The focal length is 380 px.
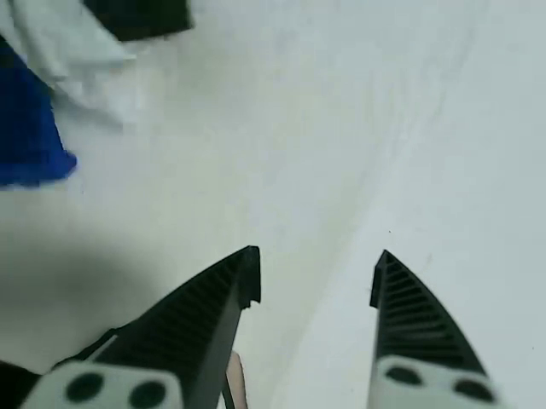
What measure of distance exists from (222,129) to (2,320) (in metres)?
0.174

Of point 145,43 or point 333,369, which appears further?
point 333,369

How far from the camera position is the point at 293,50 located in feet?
0.686

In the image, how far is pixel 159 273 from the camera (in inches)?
9.08

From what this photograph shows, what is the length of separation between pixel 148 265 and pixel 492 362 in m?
0.235

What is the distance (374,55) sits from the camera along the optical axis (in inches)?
8.39

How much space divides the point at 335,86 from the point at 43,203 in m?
0.176

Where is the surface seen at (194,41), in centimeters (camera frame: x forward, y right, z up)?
(20.4, -4.6, 8.7)

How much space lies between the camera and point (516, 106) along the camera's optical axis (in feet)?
0.742

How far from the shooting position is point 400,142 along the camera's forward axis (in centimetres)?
22.5

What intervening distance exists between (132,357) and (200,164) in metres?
0.147

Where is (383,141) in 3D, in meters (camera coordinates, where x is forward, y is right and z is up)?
(0.224, 0.059, 0.037)

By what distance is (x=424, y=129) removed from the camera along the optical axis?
0.736ft

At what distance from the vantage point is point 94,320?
0.766 ft

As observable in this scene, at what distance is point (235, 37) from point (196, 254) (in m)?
0.124

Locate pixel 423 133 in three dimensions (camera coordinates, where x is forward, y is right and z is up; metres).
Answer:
(0.225, 0.083, 0.042)

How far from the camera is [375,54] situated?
0.699 feet

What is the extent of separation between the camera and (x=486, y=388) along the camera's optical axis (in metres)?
0.072
